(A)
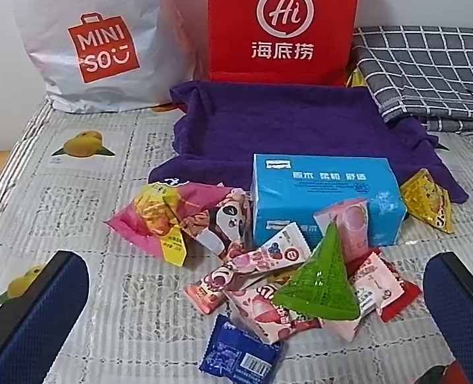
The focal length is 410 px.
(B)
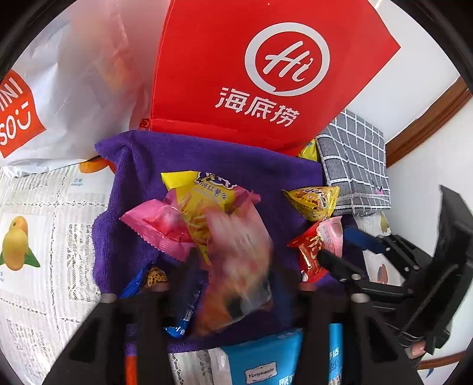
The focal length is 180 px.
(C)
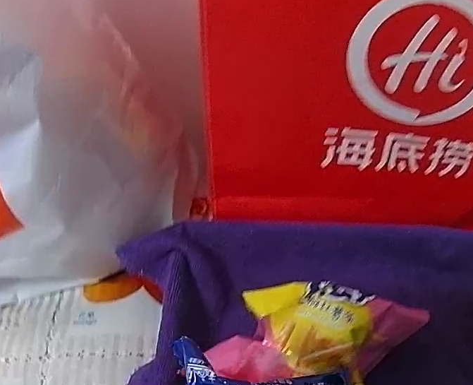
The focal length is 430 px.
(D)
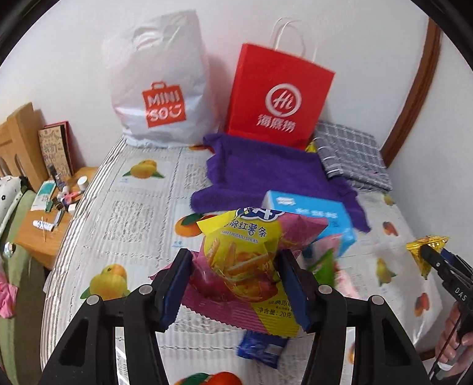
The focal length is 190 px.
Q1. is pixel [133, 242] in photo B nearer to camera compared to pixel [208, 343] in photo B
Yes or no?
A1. no

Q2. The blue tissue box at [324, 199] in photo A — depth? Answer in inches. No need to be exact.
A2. 15 inches

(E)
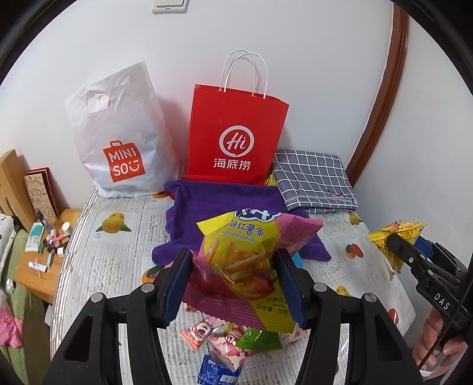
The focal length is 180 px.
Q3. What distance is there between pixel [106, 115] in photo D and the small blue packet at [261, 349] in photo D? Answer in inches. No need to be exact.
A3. 27 inches

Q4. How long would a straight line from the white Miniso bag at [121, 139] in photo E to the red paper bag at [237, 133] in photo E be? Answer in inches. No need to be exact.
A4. 10 inches

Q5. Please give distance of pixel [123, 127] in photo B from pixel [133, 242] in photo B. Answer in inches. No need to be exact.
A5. 5 inches

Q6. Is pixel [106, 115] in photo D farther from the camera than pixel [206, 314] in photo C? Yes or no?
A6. yes

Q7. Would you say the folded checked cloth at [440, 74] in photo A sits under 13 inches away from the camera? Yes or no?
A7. no

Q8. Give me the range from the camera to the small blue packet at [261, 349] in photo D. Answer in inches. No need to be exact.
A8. 6 inches

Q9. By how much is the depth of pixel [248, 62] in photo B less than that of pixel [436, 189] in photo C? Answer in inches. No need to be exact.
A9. 6 inches

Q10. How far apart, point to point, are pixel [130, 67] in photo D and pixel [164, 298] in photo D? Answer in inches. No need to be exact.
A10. 16 inches

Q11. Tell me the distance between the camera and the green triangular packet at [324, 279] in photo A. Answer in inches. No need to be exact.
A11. 13 inches

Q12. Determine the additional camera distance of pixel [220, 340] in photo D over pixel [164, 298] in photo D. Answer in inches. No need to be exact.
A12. 4 inches

